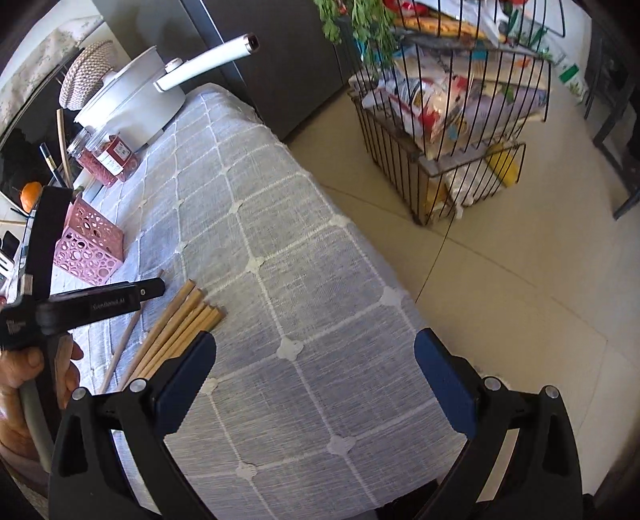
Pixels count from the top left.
> Which of the two, the white pot at <135, 104> or pixel <175, 420>, is further from the camera?
white pot at <135, 104>
> For the log: distance between the white pot at <135, 104> and pixel <312, 277> (cm)? Number only.
47.2
> What depth would a depth sensor at the camera report for pixel <327, 143> (cm)? Number only.
68.8
> Checking: how far is pixel <508, 147> from my camera right now (cm)? Number only.
29.6
> What's the camera's distance to pixel <270, 81> (cm)? Number only.
51.9
> Work out which of pixel <312, 277> and pixel <358, 433> is closer to the camera.
pixel <358, 433>
